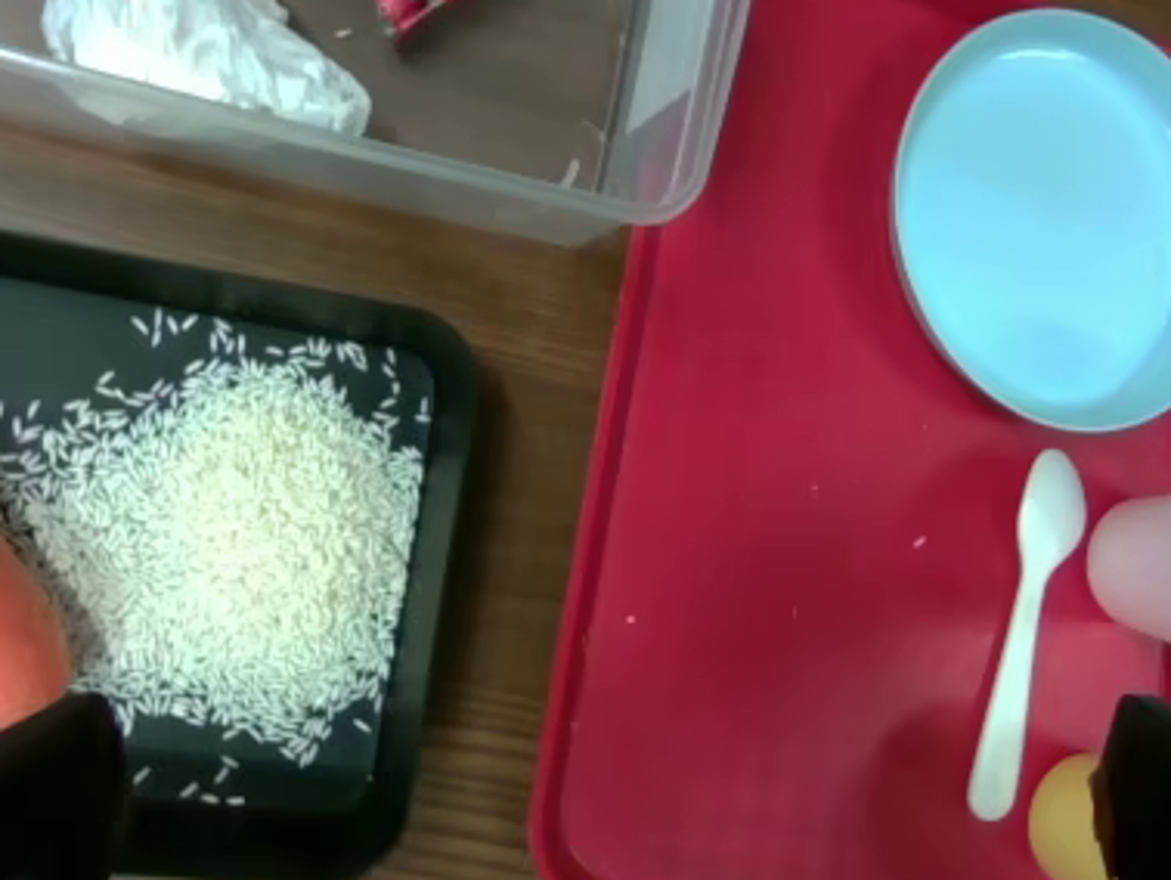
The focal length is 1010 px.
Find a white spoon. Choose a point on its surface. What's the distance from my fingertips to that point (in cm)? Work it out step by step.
Where the fingertips would meet: pixel (612, 746), depth ≈ 9.5 cm
White spoon: pixel (1057, 500), depth ≈ 43.6 cm
Ahead = object depth - fingertip depth = 43.6 - 9.5 = 34.1 cm
Right of the fingertips ≈ 19.1 cm
Down from the fingertips ≈ 1.4 cm
Distance = √(ahead² + right² + down²) = √(34.1² + 19.1² + 1.4²) = 39.1 cm
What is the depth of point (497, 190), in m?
0.294
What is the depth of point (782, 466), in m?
0.407
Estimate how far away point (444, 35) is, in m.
0.381
